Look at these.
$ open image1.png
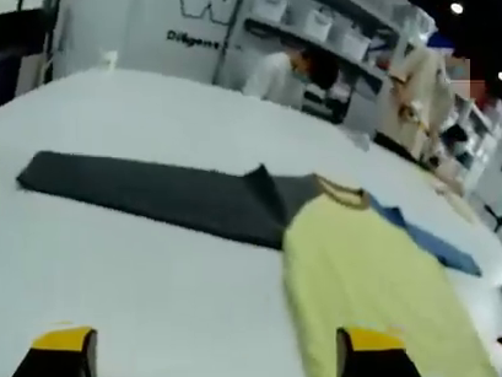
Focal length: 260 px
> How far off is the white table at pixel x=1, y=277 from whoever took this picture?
11.9 cm
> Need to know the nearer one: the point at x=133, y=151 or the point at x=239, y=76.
the point at x=133, y=151
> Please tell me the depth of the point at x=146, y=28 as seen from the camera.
208.1 cm
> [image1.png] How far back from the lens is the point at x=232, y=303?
19.2 cm
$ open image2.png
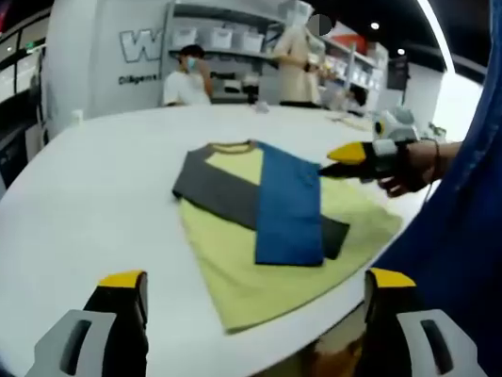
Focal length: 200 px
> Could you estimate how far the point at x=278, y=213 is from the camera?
31.1 cm
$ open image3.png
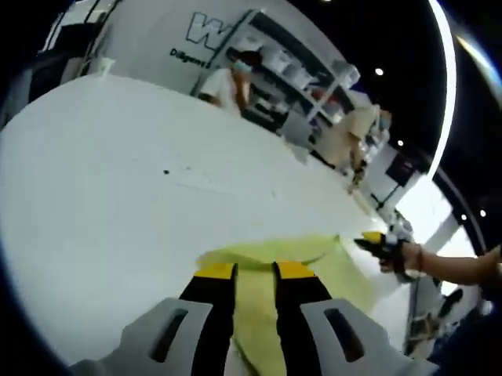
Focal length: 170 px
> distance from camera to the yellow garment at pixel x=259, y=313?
13.9 cm
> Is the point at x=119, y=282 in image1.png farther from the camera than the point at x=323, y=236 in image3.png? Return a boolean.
false
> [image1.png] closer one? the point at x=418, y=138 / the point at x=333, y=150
the point at x=333, y=150
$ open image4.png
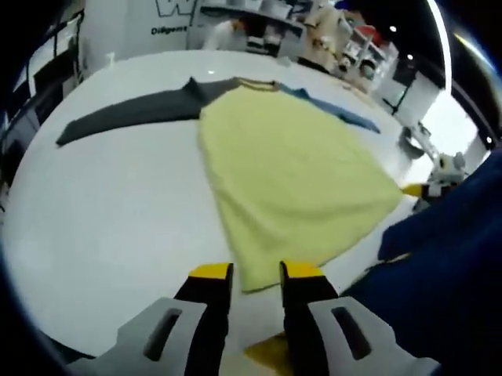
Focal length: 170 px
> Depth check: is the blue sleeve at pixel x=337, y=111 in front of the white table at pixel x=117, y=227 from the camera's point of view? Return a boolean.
false
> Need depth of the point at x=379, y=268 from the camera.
14.5 cm
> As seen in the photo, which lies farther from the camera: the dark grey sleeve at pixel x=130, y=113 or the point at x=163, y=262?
the dark grey sleeve at pixel x=130, y=113
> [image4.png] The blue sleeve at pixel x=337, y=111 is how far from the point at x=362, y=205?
36.4 cm
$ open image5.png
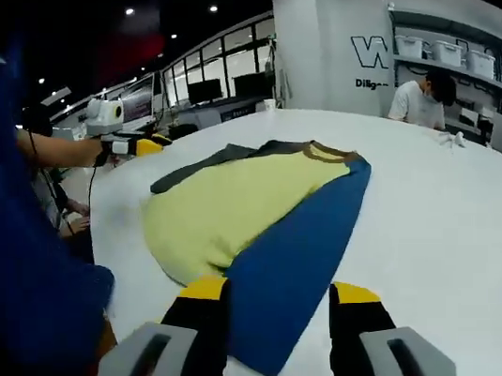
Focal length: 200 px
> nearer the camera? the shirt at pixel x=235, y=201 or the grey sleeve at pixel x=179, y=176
the shirt
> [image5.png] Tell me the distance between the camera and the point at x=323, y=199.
28.1 cm
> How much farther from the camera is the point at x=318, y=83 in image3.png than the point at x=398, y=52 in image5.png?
125.1 cm
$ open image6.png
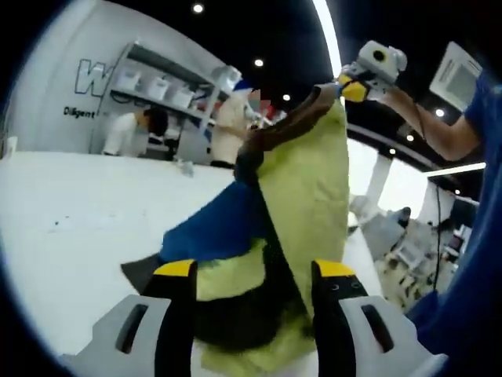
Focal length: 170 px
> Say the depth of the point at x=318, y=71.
258.2 cm
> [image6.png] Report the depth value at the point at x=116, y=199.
32.5 cm
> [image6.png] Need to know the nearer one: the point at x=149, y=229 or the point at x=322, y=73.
the point at x=149, y=229
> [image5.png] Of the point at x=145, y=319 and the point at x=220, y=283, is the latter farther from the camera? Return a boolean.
false
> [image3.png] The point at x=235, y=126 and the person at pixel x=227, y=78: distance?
82.4 cm
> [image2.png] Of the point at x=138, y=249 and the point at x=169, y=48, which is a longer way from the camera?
the point at x=169, y=48
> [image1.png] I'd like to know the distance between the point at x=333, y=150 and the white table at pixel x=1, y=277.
77.8 cm
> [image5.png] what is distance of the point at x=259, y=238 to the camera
23.3 cm
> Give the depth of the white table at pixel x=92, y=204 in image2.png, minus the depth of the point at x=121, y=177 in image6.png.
-17.8 cm
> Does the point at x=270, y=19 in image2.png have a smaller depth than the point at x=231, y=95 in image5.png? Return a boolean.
true
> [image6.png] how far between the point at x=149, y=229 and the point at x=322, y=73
370.4 cm
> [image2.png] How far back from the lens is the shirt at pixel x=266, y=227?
28.1 cm
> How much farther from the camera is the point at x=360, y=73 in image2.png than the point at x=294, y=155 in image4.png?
298.9 cm
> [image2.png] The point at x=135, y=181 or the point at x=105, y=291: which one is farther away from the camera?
the point at x=135, y=181
